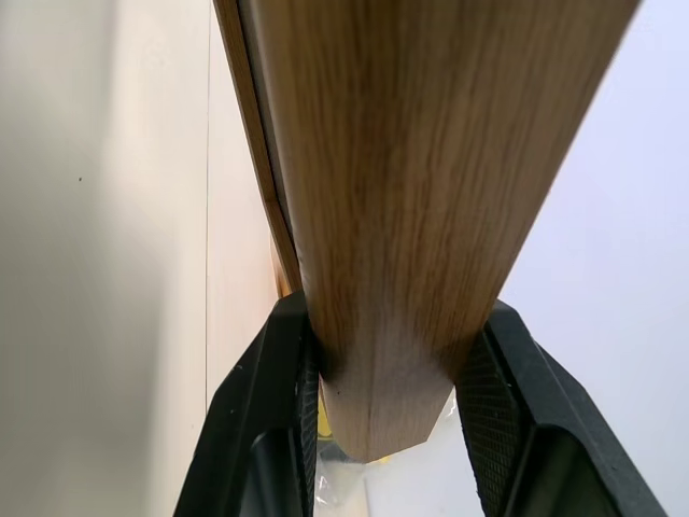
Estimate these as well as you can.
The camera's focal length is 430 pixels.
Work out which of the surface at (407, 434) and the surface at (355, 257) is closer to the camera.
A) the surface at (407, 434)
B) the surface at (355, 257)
B
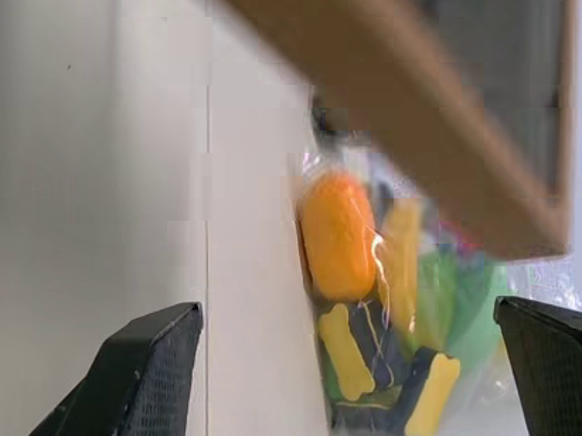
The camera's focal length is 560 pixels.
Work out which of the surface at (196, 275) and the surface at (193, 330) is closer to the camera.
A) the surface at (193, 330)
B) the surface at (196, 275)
A
